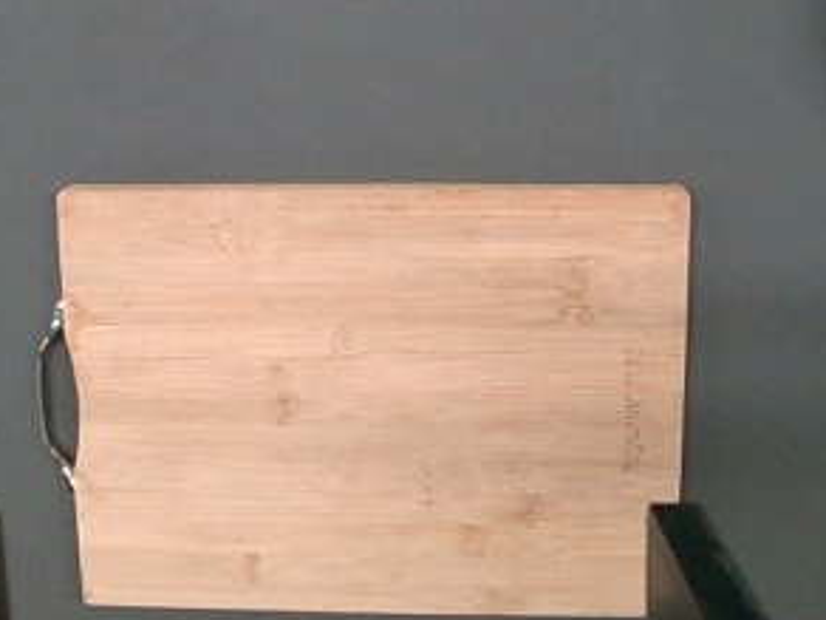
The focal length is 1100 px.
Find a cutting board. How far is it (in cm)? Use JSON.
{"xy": [363, 397], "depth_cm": 58.6}
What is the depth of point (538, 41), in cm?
56.4
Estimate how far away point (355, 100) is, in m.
0.57
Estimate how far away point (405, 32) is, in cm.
56.7
